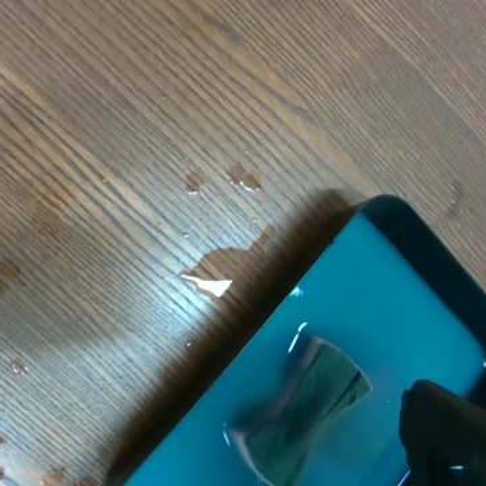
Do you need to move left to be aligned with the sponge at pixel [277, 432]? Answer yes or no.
no
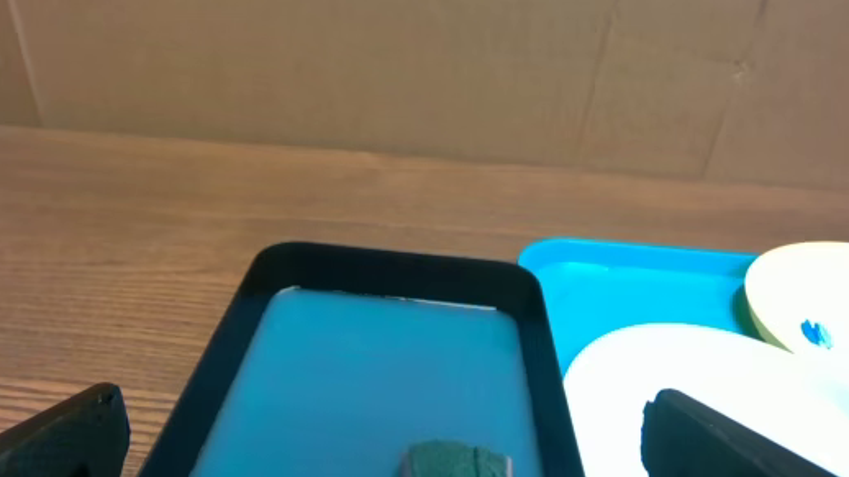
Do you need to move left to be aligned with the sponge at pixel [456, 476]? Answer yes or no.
no
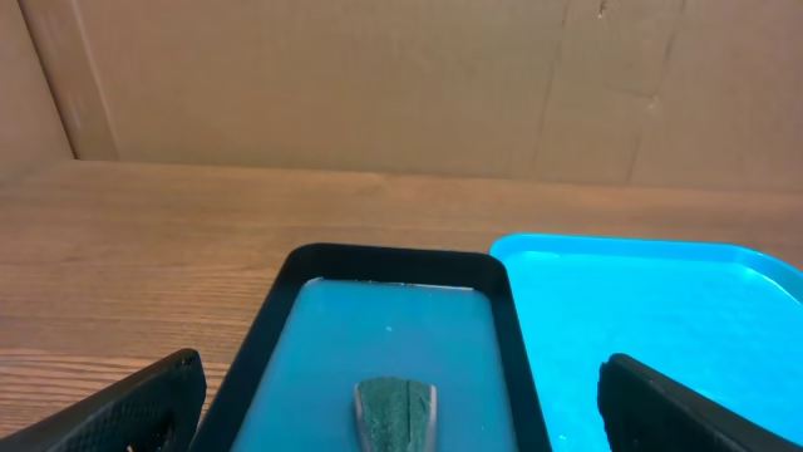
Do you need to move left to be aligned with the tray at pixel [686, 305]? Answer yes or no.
no
